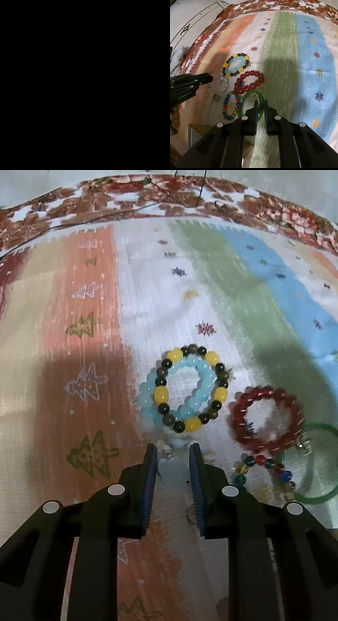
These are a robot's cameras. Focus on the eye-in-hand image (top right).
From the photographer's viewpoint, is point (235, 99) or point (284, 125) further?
point (235, 99)

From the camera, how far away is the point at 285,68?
178mm

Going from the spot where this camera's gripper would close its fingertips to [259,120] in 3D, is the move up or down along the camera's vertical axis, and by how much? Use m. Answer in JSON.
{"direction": "down", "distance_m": 0.040}

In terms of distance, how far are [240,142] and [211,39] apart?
539mm

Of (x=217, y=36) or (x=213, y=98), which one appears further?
(x=217, y=36)

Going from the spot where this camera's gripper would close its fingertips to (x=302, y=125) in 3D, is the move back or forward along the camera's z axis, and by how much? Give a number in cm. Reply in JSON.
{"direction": "back", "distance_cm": 6.9}

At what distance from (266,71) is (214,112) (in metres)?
0.176

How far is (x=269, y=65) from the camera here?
193mm

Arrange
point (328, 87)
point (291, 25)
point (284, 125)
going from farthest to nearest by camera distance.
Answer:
1. point (291, 25)
2. point (328, 87)
3. point (284, 125)

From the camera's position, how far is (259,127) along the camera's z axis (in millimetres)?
147

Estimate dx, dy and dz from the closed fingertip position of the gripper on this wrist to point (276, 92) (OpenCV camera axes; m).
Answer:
(0.035, -0.018, 0.035)

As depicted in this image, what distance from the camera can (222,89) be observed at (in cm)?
21.0

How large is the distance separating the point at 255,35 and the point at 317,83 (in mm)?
255

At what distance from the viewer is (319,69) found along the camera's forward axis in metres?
0.145

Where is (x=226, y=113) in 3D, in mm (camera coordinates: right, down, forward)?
(-69, 72, 180)

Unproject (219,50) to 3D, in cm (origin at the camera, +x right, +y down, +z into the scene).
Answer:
(-14.9, -13.9, 29.2)

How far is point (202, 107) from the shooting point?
0.662 ft

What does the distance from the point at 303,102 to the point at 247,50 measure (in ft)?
0.710

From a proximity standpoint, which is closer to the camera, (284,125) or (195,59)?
(284,125)

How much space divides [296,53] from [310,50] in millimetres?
49

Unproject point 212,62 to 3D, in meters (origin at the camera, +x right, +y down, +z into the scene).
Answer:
(-0.167, -0.086, 0.276)

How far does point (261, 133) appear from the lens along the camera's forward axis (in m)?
0.141

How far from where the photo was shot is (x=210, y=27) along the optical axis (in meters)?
0.498

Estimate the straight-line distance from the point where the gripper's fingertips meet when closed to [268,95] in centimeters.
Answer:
4.4

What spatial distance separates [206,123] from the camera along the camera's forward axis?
18.0 centimetres

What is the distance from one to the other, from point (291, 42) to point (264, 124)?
0.240 meters

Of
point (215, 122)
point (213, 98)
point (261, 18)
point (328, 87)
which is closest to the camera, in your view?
point (328, 87)
